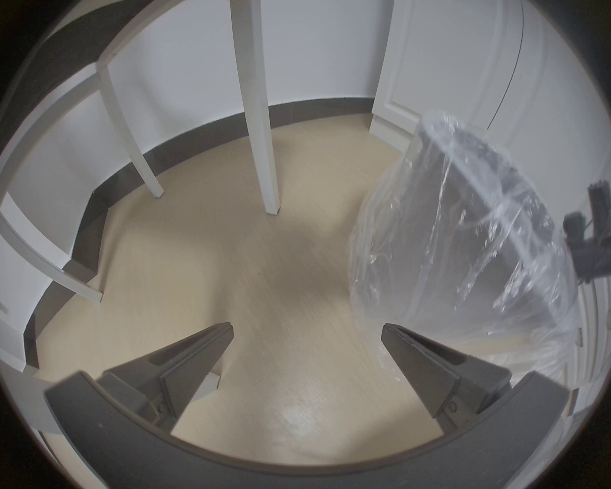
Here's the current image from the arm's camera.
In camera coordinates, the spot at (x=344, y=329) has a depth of 24 cm.
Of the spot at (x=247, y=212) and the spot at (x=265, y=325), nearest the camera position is the spot at (x=265, y=325).
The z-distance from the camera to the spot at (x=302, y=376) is 20 cm.
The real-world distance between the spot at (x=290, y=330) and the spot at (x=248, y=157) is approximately 49 cm.
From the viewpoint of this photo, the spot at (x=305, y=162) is 45 cm away.
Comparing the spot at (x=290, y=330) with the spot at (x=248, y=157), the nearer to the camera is the spot at (x=290, y=330).
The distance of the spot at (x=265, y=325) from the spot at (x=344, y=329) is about 12 cm.
